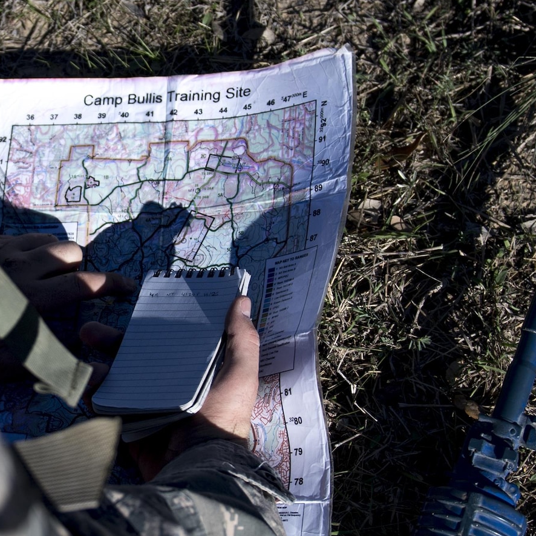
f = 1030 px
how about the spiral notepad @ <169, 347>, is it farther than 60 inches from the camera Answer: Nope
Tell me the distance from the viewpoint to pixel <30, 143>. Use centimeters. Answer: 81.8 centimeters
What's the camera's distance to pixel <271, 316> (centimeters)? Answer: 71.4 centimeters
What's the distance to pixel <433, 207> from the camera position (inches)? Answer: 29.3 inches
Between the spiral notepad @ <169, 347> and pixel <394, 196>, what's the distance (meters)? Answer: 0.204 meters
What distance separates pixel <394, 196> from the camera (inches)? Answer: 29.6 inches
